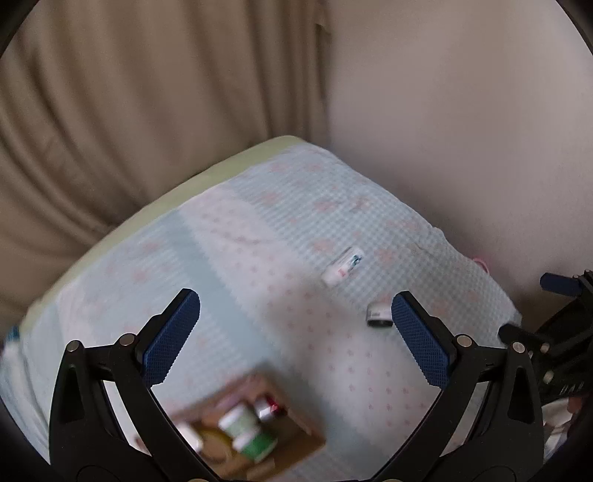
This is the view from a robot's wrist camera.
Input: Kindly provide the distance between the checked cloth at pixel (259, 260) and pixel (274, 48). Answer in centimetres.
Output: 66.3
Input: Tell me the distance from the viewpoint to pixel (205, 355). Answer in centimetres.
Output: 39.1
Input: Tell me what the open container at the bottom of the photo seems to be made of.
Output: It seems to be made of brown cardboard.
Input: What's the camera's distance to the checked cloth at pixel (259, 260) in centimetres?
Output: 51.5
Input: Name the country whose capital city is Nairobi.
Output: Nairobi is the capital of Kenya.
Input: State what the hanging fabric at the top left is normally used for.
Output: It looks like a curtain, which is normally used to cover a window and block light.
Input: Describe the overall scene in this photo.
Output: A flat surface covered with a pale, patterned cloth sits beside a plain wall, with brown drapery behind it. A small white tube-like item and a small dark-and-white item lie on the cloth, and an open container holding several items is near the bottom. Black gripper fingers with blue pads reach in from the lower edge.
